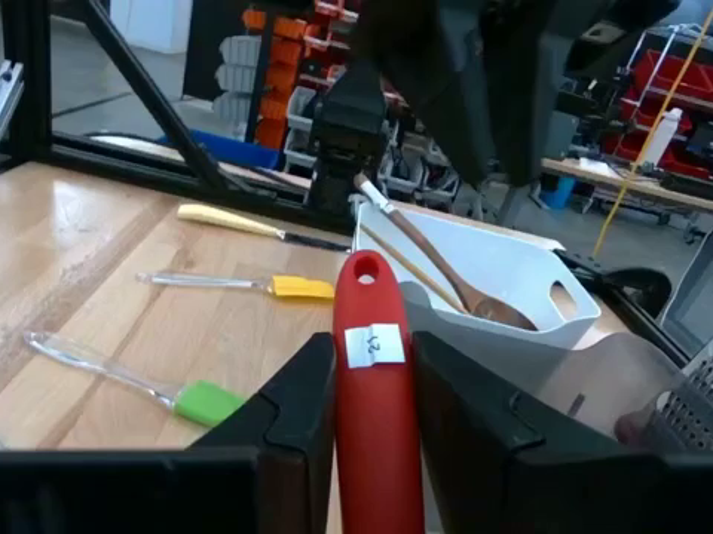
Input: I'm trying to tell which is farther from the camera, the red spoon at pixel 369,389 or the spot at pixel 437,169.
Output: spot at pixel 437,169
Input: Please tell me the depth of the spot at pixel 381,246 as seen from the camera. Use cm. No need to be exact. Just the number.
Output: 43
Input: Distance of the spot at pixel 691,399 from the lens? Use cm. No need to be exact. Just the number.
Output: 32
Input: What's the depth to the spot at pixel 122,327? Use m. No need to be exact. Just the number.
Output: 0.34
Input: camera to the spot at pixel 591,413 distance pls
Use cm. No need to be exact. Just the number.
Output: 38
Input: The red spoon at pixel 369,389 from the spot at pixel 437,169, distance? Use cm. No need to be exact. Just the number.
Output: 221
